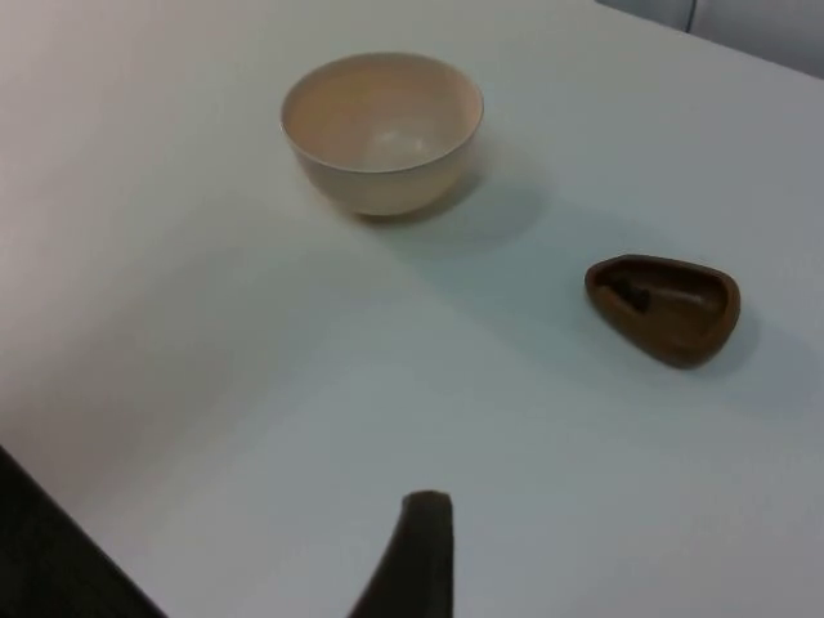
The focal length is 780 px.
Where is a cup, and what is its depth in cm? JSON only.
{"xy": [663, 308], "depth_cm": 50.9}
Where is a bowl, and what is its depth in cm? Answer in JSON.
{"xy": [383, 129], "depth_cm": 63.0}
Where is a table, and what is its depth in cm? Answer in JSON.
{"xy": [155, 489], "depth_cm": 43.9}
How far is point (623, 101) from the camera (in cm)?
68.0
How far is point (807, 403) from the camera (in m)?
0.47
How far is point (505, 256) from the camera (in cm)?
55.6
